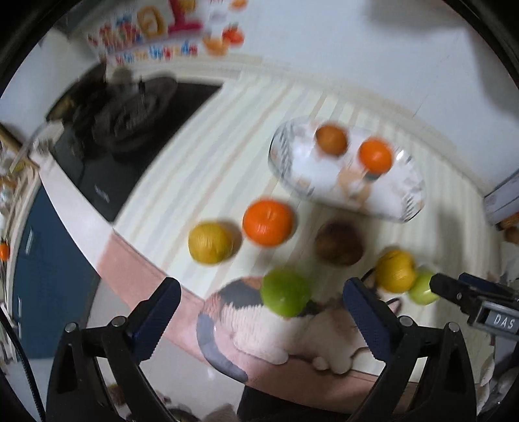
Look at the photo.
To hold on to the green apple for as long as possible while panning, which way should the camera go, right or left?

Right

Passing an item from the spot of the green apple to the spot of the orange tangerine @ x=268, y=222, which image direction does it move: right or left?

Left

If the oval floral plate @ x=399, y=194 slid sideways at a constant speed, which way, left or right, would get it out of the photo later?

Left

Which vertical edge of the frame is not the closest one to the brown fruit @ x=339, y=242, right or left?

Left

